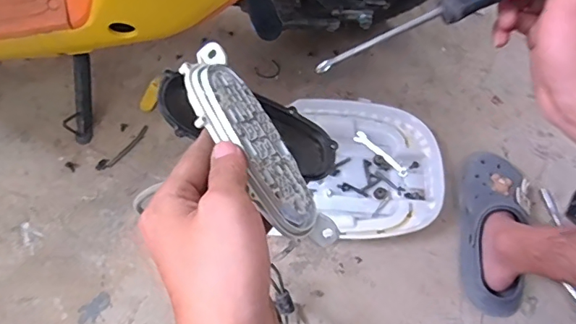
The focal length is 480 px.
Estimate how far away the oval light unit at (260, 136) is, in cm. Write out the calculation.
Edge pixels: (198, 50), (331, 243)
Physical span across the view ≈ 15.0 cm
Span in pixels = √((331 − 198)² + (243 − 50)²) = 234 px
Depth = focal length × physical span / span in pixels = 480 × 15.0 / 234 = 30.8 cm
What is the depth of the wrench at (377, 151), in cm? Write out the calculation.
Edge pixels: (355, 134), (407, 174)
Physical span across the view ≈ 11.9 cm
Span in pixels = √((407 − 355)² + (174 − 134)²) = 66 px
Depth = focal length × physical span / span in pixels = 480 × 11.9 / 66 = 86.5 cm
